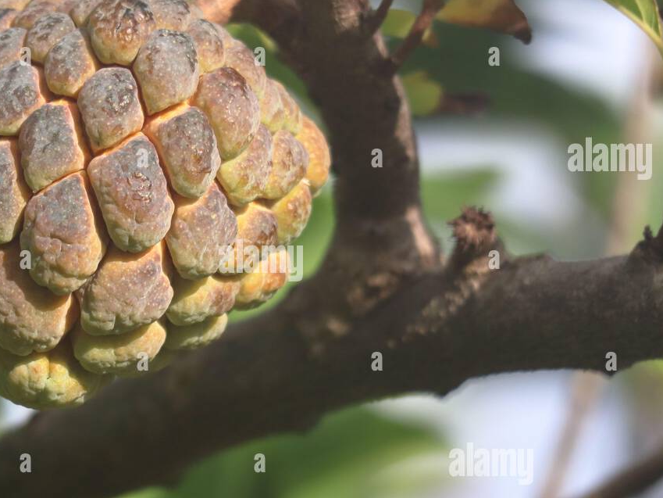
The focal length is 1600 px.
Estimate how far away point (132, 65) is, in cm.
28.0
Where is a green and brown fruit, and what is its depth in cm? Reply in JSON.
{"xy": [85, 184], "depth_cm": 27.7}
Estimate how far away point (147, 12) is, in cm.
28.2
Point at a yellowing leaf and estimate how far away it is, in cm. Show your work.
Pixel: (487, 12)
Opposite edges: (444, 4), (528, 22)
Size in pixels = sqrt((528 - 444)**2 + (22 - 4)**2) = 86 px
Real size ~ 1.7 cm
Depth = focal length * real size / size in pixels = 1600 * 1.7 / 86 = 31.6 cm
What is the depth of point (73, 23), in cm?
28.6
